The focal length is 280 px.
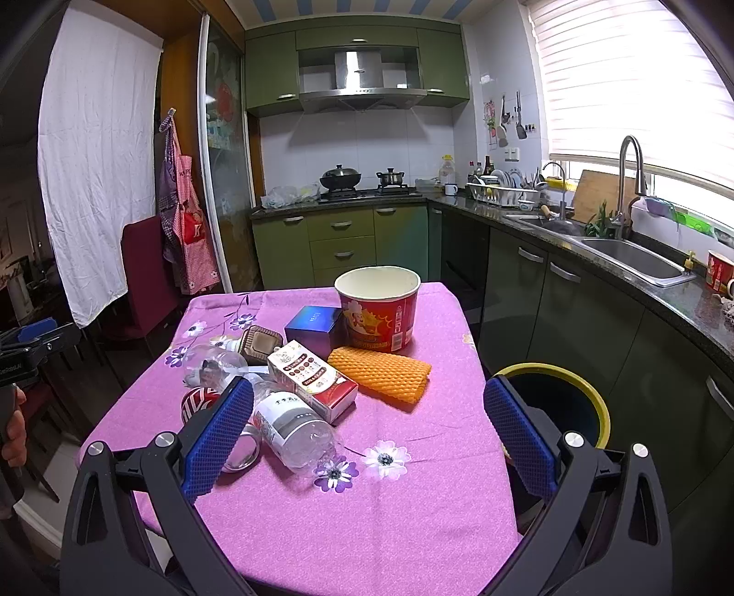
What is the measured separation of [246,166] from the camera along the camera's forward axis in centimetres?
184.7

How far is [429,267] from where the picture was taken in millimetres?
2099

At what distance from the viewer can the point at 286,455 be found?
0.236m

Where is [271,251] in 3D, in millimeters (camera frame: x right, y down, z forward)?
(-683, -379, 1976)

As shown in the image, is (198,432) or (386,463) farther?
(386,463)

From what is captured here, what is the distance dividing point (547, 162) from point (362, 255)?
4.708 feet

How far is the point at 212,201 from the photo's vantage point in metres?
1.250

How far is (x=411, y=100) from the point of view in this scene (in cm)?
178.2

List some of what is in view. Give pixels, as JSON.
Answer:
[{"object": "clear plastic bottle", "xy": [294, 429]}]

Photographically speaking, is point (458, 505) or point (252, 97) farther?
point (252, 97)

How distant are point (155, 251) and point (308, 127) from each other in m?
1.628

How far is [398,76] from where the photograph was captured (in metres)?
1.917

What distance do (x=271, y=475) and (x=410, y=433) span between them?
6.38 inches

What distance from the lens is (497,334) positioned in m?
1.178

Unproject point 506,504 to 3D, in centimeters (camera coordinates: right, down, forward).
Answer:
(13.5, 19.2, 19.4)

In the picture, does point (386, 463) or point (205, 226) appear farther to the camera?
point (205, 226)

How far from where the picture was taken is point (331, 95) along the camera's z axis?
1625 millimetres

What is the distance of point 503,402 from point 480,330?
4.546 feet
